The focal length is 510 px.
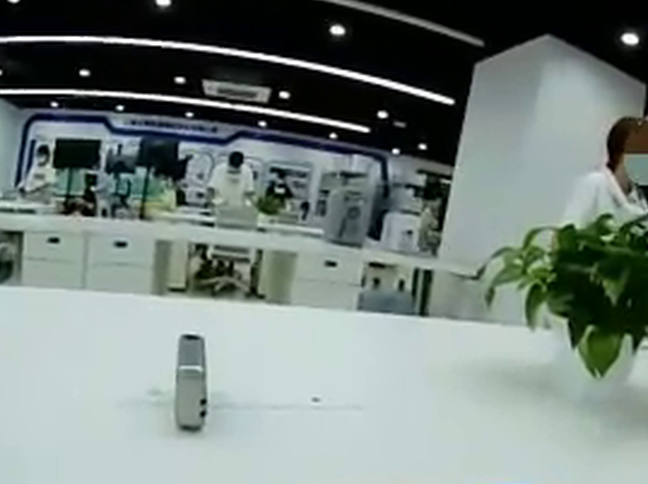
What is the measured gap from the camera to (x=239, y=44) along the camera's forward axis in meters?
4.550

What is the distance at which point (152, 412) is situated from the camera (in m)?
0.505

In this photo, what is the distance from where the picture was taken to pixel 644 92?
116.41 inches

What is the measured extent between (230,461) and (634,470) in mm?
448

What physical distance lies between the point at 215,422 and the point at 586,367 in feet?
1.727

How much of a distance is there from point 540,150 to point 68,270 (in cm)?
273.2

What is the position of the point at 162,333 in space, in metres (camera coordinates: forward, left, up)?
(0.808, 0.272, -0.139)

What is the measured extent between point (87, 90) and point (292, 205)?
289.1 centimetres

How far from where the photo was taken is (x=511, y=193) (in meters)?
2.968

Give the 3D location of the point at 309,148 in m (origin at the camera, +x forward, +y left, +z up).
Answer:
(5.309, 0.175, 0.986)

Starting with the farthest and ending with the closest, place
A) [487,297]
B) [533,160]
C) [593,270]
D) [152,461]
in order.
[533,160] → [487,297] → [593,270] → [152,461]

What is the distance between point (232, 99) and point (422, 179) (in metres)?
2.224

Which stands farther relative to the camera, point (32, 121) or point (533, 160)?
point (32, 121)

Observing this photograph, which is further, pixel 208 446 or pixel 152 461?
pixel 208 446

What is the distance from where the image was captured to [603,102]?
2924 millimetres

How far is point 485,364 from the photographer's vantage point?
0.852 metres

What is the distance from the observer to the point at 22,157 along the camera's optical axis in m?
5.635

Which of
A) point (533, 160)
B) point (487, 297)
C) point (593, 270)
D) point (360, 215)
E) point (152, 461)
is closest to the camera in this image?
point (152, 461)

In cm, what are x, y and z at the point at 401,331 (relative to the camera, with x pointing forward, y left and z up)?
(104.7, -16.1, -18.7)

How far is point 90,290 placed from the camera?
7.850 feet

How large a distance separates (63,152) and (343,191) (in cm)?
298.7

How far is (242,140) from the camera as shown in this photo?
5.316m

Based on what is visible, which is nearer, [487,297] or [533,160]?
[487,297]
